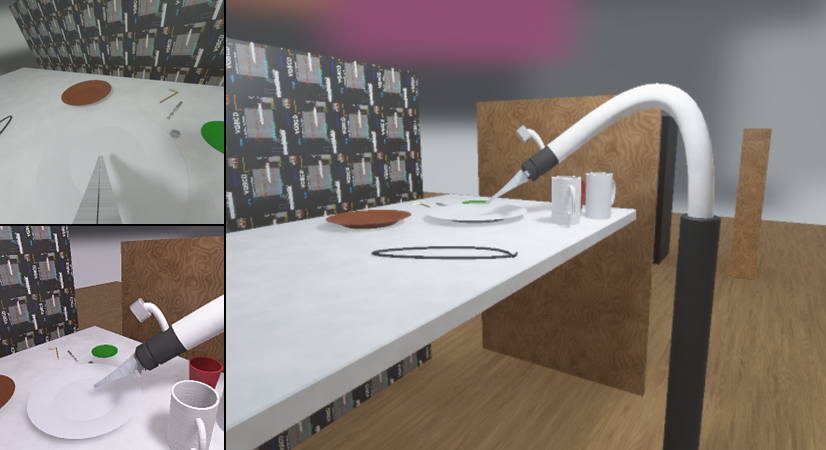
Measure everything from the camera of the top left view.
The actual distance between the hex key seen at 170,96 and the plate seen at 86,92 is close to 11 inches.
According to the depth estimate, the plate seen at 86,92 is 16 inches from the camera.
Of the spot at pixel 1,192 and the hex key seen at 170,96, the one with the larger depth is the hex key seen at 170,96.
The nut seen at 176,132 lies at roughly 9 inches from the camera.
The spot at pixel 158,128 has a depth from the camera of 9 inches.
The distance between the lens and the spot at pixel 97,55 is 26 inches.
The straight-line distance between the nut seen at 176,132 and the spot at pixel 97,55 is 25 inches.
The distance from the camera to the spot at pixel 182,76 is 21 inches.
